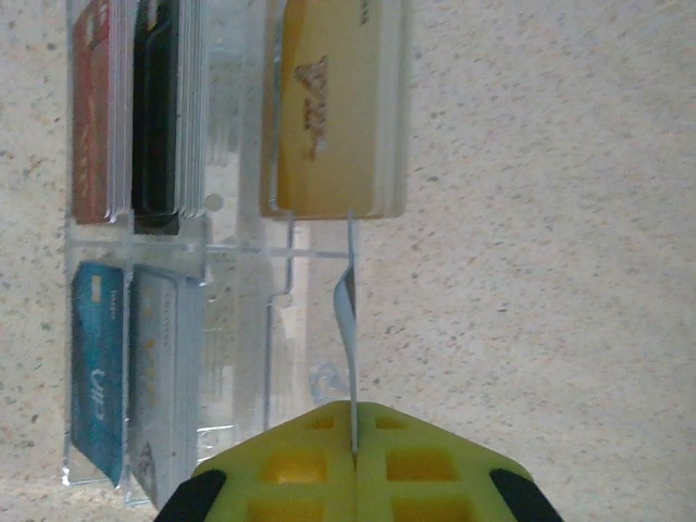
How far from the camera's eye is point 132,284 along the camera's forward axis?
164 mm

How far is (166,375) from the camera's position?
149mm

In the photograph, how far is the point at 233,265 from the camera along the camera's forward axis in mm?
220

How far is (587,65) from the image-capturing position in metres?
0.31

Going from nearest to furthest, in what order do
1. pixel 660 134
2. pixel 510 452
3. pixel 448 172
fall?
pixel 448 172, pixel 510 452, pixel 660 134

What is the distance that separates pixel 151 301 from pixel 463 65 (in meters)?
0.23

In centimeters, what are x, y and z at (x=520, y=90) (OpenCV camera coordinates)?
(11.5, -11.8, 28.6)

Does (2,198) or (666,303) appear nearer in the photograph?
(2,198)

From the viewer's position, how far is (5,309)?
18.6 centimetres

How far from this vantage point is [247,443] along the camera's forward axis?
0.07 metres

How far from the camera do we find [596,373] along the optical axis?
33.0 cm

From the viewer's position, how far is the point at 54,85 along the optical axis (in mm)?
187

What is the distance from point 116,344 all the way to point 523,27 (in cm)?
30.6

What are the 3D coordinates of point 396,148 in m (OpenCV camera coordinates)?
(0.013, -0.034, 0.123)

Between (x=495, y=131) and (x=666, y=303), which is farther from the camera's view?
(x=666, y=303)

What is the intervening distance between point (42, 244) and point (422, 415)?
227 mm

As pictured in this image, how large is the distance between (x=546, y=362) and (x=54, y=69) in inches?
13.36
